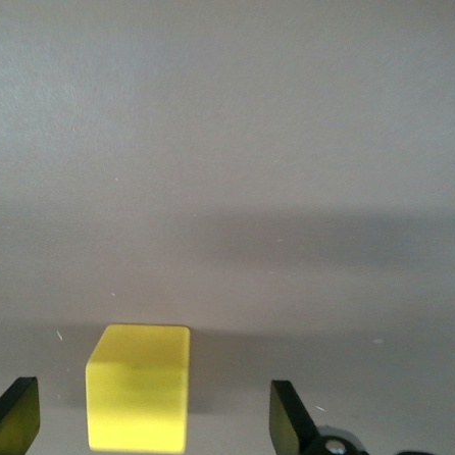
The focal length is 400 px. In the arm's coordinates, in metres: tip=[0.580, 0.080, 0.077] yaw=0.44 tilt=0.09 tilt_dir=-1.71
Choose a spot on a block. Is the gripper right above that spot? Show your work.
Block: at (137, 366)
Spot straight below the gripper: (166, 347)
Gap right in the image ≈ -0.013 m
Gap up in the image ≈ -0.004 m
Image right, in the arm's axes = (cos(yaw), sin(yaw)) = (cos(0.44), sin(0.44)) = (0.905, 0.426)
Image up, in the arm's axes = (-sin(yaw), cos(yaw)) = (-0.426, 0.905)
Move = gap right * image right + gap up * image up = -0.013 * (0.905, 0.426) + (-0.004) * (-0.426, 0.905) = (-0.010, -0.009) m
Goal = tip + move = (0.580, 0.080) + (-0.010, -0.009) = (0.570, 0.071) m
Length of the move = sqrt((-0.010)^2 + (-0.009)^2) = 0.013 m
Lined up (within 0.02 m)? 0.013 < 0.02, so yes
